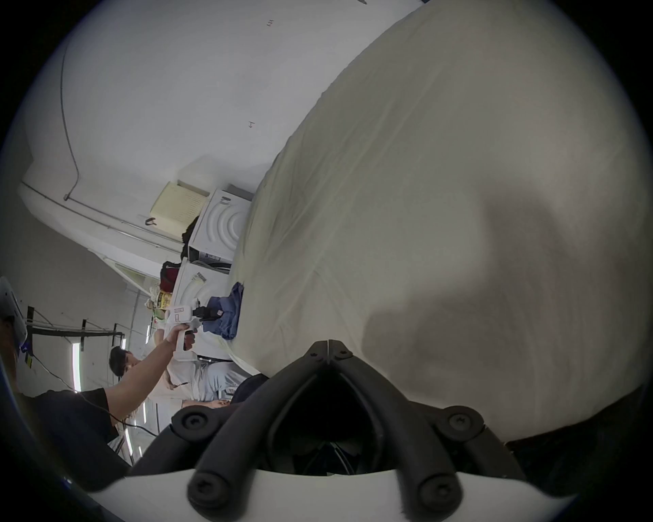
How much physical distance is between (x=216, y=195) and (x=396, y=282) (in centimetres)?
159.3

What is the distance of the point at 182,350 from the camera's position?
0.490 metres

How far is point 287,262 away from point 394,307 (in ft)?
0.719

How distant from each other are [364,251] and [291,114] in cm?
116.6

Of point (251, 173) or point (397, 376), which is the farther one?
point (251, 173)

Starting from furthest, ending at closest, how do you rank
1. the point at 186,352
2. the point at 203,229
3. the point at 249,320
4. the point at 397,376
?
the point at 203,229, the point at 186,352, the point at 249,320, the point at 397,376

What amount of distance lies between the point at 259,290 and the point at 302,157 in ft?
1.152

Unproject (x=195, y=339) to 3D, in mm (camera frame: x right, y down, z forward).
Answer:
(-812, 486, 956)

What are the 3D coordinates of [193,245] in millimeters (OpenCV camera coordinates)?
(-897, -108, 1100)

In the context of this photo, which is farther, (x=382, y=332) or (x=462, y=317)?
(x=382, y=332)

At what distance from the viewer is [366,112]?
0.237m

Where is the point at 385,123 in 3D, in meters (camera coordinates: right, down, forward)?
(0.071, -0.166, 0.186)

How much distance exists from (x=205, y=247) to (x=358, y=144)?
1268 mm

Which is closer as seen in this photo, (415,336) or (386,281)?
(415,336)

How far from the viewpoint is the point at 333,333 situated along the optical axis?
6.72 inches

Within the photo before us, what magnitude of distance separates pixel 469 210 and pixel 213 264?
57.60 inches

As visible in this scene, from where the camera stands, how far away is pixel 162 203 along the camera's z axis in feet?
3.927

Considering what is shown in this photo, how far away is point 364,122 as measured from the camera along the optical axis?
0.230m

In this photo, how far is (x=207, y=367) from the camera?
1006 millimetres

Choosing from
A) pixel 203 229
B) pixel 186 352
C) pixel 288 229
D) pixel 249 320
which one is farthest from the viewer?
pixel 203 229

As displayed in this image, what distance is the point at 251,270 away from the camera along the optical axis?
1.786ft

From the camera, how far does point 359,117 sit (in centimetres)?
25.0

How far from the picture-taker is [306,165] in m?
0.397
